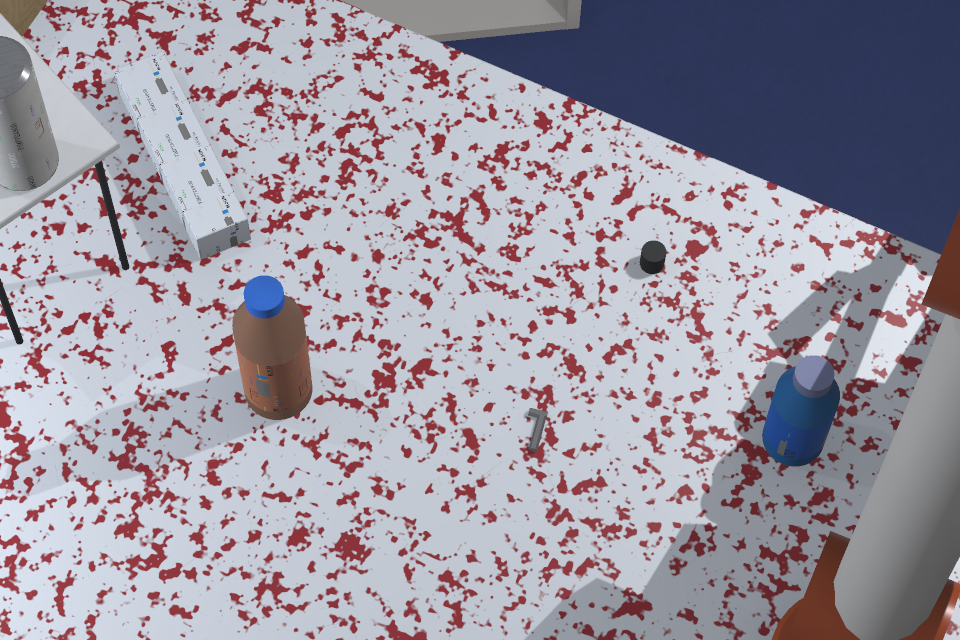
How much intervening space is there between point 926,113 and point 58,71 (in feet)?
4.37

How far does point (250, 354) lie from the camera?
1.73m

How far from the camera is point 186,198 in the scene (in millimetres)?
1883

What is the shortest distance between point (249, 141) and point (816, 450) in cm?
55.3

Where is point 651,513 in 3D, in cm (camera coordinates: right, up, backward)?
(13.6, -15.4, -179.9)

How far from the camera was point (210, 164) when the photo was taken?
1.90 m

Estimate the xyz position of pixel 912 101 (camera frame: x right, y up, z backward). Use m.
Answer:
(0.559, 0.282, -2.930)

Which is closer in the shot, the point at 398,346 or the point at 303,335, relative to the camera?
the point at 303,335

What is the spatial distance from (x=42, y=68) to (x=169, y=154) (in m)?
0.19

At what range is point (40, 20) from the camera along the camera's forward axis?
6.582ft

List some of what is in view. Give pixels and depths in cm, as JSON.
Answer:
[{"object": "box", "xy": [182, 155], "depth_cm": 190.2}, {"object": "bottle", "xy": [272, 350], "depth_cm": 172.5}]

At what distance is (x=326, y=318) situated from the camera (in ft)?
6.15

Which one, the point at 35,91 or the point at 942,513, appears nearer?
the point at 942,513

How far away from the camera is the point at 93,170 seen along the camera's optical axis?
6.353ft

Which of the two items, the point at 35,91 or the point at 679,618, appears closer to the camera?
the point at 35,91

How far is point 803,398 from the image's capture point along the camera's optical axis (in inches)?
68.20

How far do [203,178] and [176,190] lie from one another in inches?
0.98

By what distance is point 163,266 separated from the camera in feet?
6.22
